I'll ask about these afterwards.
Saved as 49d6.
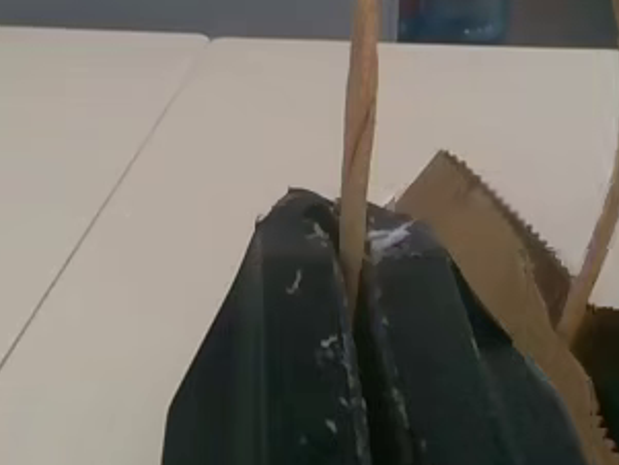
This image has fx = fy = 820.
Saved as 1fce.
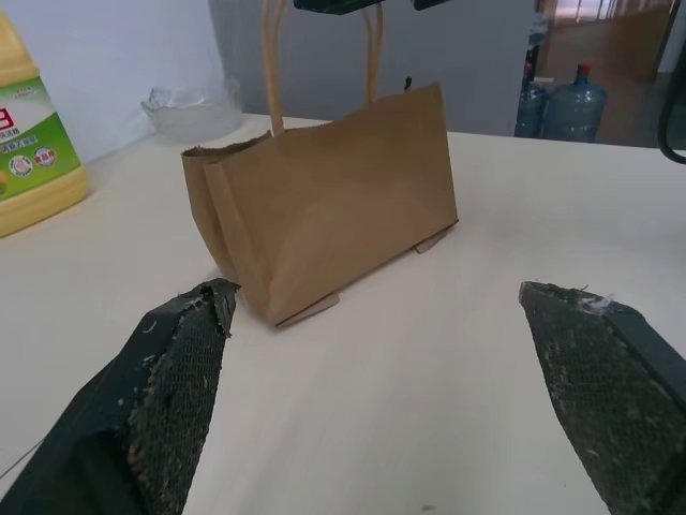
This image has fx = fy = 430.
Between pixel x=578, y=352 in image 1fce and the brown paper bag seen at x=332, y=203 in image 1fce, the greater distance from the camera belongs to the brown paper bag seen at x=332, y=203 in image 1fce.
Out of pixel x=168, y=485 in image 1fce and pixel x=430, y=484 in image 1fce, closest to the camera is pixel x=168, y=485 in image 1fce.
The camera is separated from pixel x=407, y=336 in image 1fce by 12.1 inches.
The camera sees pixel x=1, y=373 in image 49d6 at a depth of 14.1 inches.
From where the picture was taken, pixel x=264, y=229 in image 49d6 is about 3.1 inches away.
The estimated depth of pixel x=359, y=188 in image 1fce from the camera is 12.5 inches.
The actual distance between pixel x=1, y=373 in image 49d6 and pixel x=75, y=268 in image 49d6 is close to 2.9 inches.
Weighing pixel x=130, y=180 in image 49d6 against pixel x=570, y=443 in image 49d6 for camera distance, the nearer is pixel x=570, y=443 in image 49d6.
